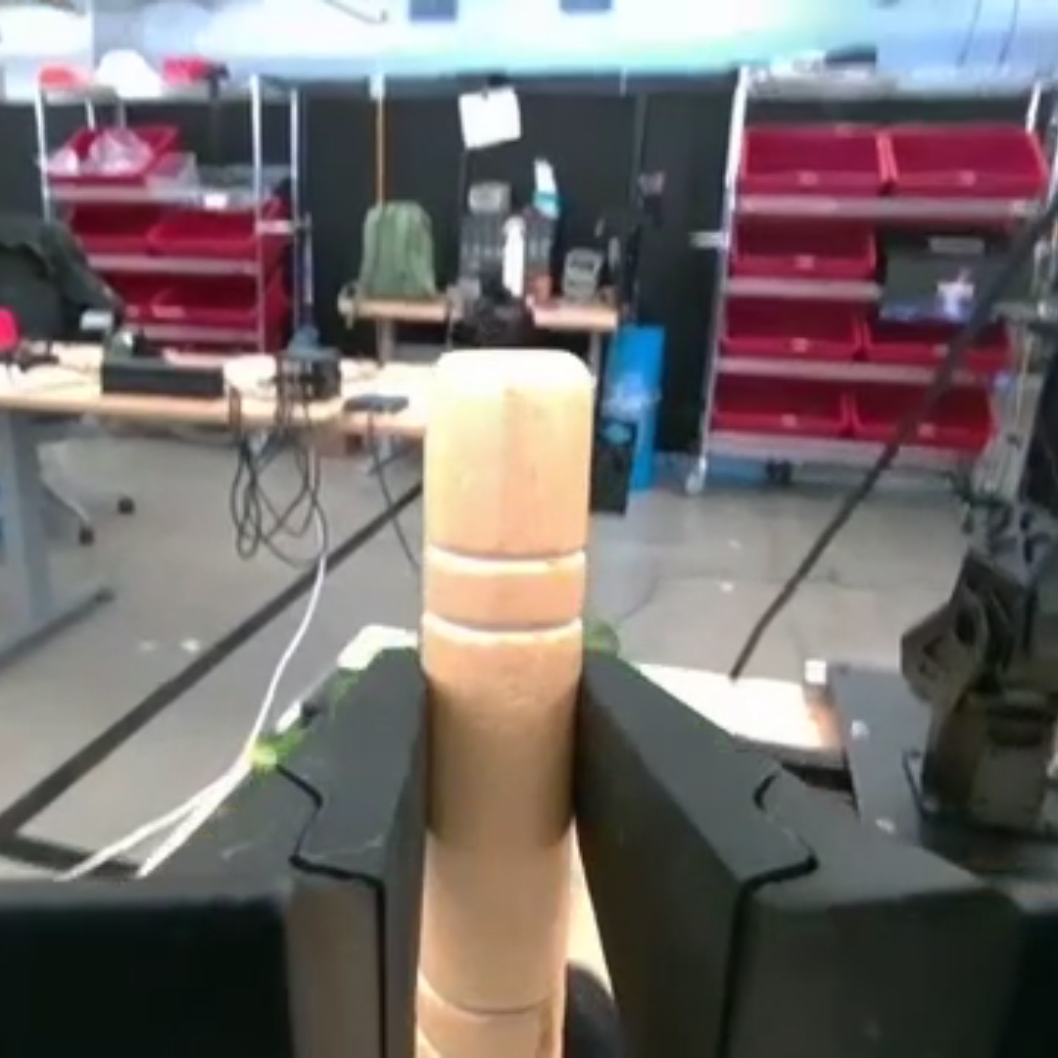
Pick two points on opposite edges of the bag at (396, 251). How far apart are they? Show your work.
Physical span ≈ 38.8 cm
Edge pixels: (396, 201), (396, 298)
Apparent span = 298 - 201 = 97 px
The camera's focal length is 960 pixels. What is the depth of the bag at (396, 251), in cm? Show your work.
Depth = focal length × physical span / apparent span = 960 × 38.8 / 97 = 384.0 cm
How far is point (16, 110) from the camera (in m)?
4.956
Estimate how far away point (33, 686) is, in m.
2.432
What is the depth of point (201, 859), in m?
0.063
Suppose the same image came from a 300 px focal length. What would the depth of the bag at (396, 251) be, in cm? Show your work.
Depth = focal length × physical span / apparent span = 300 × 38.8 / 97 = 120.0 cm
